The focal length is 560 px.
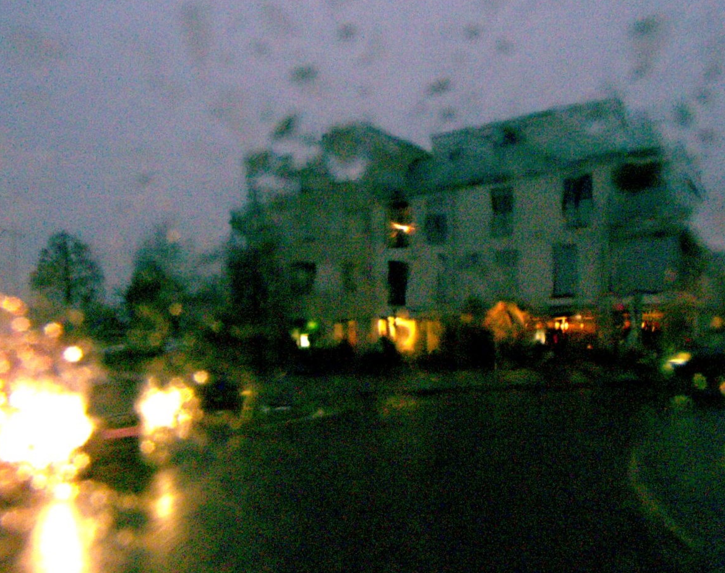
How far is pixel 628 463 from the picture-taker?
675cm

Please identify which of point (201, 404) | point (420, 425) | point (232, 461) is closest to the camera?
point (232, 461)

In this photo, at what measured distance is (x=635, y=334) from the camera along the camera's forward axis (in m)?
21.0

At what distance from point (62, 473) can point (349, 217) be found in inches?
1086

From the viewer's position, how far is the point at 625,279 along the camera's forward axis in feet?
78.4

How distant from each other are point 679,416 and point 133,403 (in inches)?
383

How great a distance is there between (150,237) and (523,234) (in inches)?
816

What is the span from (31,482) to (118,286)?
26.9 meters

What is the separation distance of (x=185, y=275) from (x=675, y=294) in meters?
26.1

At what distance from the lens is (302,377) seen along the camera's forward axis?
24.2m

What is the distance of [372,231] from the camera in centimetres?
3274

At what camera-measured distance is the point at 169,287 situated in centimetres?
3371

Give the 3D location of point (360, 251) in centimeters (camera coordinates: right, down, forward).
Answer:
(1, -194, 3270)

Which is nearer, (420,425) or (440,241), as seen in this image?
(420,425)

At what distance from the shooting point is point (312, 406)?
14209 millimetres

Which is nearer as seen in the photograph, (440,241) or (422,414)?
(422,414)

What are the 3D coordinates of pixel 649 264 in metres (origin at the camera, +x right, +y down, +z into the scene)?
(12.32, -0.93, 23.33)

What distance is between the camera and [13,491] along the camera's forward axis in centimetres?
684

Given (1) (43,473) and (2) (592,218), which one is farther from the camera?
(2) (592,218)

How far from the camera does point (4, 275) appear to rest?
111 ft

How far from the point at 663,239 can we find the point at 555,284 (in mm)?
5059

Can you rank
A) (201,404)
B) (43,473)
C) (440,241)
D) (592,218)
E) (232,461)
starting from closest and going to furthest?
(43,473)
(232,461)
(201,404)
(592,218)
(440,241)

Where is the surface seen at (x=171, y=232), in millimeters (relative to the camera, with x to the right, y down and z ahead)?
(-10642, -2942, 33364)
